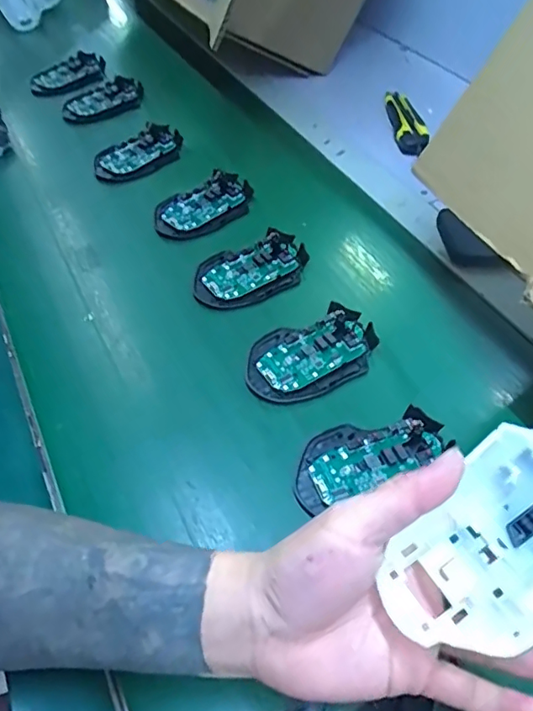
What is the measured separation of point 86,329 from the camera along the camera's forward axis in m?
0.48

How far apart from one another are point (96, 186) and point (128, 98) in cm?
20.6

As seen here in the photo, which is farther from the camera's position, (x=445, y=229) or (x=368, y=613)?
(x=445, y=229)

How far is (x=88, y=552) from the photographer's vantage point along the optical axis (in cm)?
27.6

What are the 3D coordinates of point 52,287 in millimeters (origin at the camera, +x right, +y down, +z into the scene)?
(-214, -69, 540)

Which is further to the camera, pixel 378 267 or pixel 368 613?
pixel 378 267

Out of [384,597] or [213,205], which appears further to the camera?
[213,205]

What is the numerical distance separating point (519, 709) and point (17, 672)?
0.25 meters

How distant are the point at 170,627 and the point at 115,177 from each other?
50.8cm

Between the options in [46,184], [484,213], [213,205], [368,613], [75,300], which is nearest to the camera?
[368,613]

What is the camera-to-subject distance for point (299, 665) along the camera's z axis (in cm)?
23.8

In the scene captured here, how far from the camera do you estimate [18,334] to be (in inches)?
20.99

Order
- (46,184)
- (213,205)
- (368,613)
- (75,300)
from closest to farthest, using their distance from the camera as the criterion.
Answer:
(368,613)
(75,300)
(213,205)
(46,184)

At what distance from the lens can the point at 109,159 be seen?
62.9 cm

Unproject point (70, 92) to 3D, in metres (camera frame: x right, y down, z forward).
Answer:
(-0.273, -0.366, 0.749)

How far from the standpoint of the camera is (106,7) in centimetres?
114.4

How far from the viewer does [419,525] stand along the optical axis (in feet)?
0.84

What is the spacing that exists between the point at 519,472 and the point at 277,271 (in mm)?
316

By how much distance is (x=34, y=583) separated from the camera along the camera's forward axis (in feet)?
0.87

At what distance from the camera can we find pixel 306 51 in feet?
2.54

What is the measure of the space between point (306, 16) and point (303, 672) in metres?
0.78

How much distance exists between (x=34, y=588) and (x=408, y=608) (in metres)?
0.18

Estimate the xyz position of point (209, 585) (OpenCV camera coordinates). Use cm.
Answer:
(-2.7, 10.9, 25.5)
